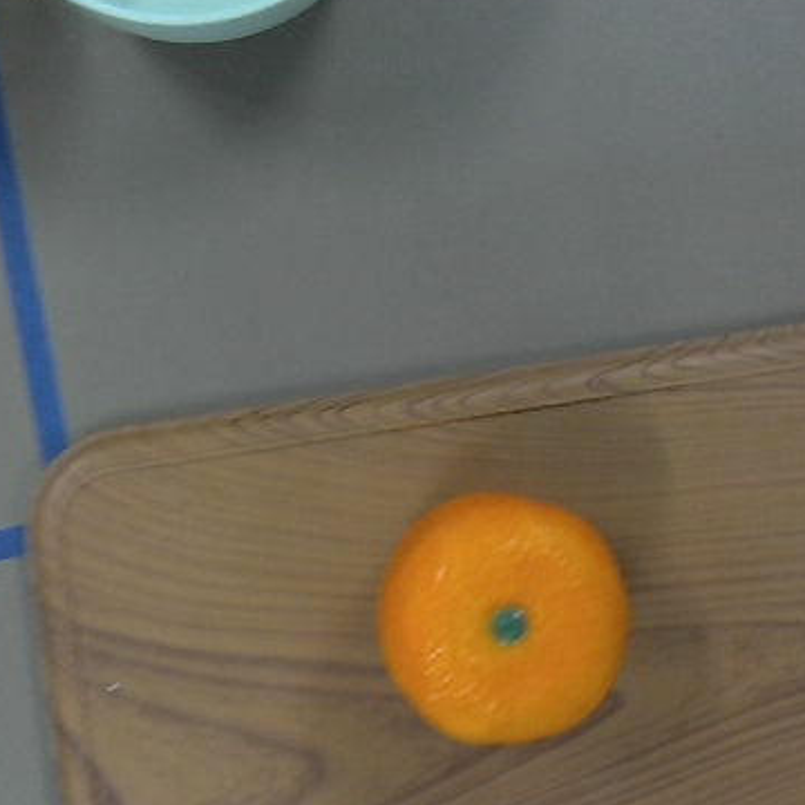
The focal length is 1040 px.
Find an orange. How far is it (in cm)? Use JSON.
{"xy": [502, 611], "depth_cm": 27.3}
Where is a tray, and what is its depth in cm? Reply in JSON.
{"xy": [790, 790], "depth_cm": 31.3}
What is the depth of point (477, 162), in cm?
34.3
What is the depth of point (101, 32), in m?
0.347
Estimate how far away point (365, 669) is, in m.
0.319
